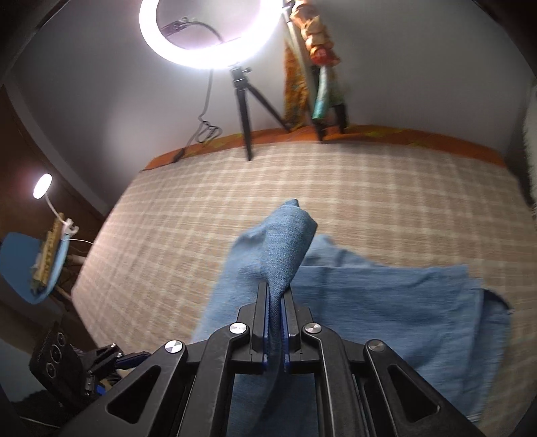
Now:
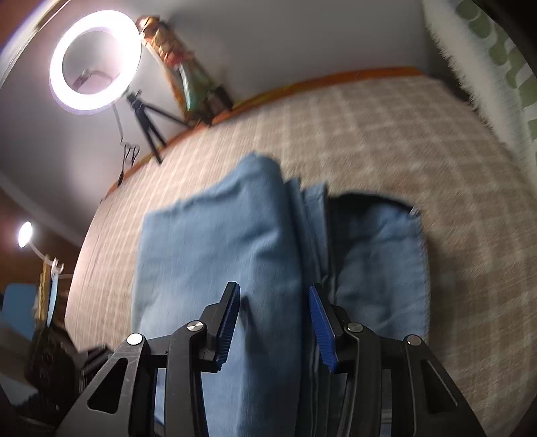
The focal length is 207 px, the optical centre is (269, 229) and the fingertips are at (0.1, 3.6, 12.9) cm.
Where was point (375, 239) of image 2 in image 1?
[486, 319]
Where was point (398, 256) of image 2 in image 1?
[494, 332]
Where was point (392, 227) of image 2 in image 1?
[499, 316]
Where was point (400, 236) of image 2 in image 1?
[500, 322]
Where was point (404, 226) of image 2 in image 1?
[505, 318]
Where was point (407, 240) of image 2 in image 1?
[501, 325]
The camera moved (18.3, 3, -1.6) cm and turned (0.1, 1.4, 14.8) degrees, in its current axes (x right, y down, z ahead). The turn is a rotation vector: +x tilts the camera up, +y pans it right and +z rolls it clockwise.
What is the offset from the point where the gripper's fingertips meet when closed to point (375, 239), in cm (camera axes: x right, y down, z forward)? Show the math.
Match in image 1: (486, 319)
Lens distortion: too large to triangulate
Depth ≈ 12.4 cm
Right of the camera ≈ 7.1 cm
Down from the camera ≈ 0.6 cm
Offset = (right, down, depth) - fingertips = (7.1, 0.6, 12.4) - (0.1, 3.6, 12.9) = (7.0, -3.0, -0.5) cm
Is that point where the fingertips would close? no
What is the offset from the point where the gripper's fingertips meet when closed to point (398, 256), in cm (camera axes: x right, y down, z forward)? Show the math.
Match in image 1: (494, 332)
Lens distortion: too large to triangulate
Depth ≈ 11.2 cm
Right of the camera ≈ 8.3 cm
Down from the camera ≈ 1.7 cm
Offset = (right, down, depth) - fingertips = (8.3, 1.7, 11.2) - (0.1, 3.6, 12.9) = (8.2, -1.9, -1.7) cm
Is that point where the fingertips would close? no
